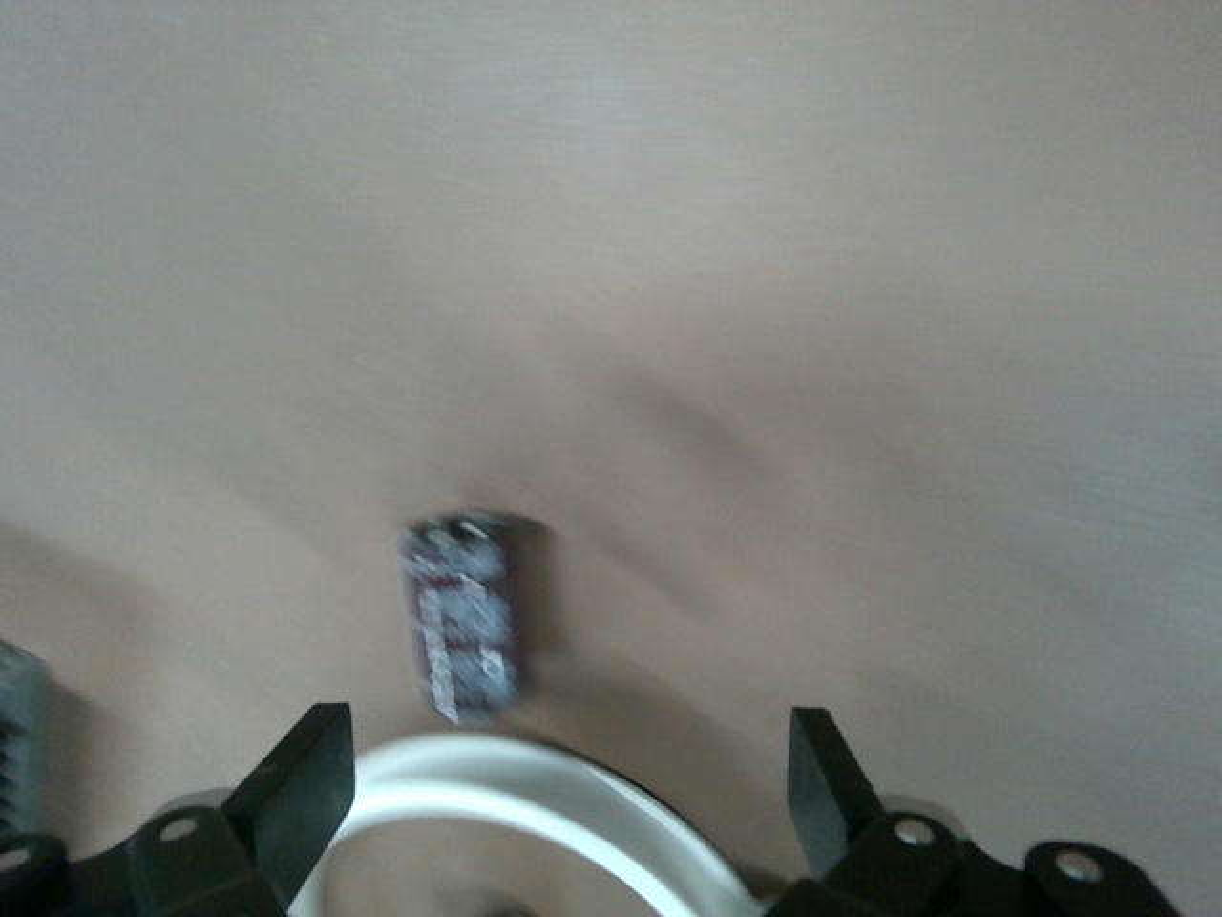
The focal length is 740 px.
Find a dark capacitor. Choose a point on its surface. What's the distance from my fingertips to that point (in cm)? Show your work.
Where the fingertips would meet: at (570, 746), depth ≈ 16.4 cm
Dark capacitor: at (464, 616), depth ≈ 18.3 cm
Ahead = object depth - fingertip depth = 18.3 - 16.4 = 1.9 cm
Right of the fingertips ≈ -2.7 cm
Down from the fingertips ≈ -2.5 cm
Total distance = √(ahead² + right² + down²) = √(1.9² + (-2.7)² + (-2.5)²) = 4.1 cm
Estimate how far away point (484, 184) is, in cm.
17.7
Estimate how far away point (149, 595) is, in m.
0.234
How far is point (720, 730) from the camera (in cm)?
20.2
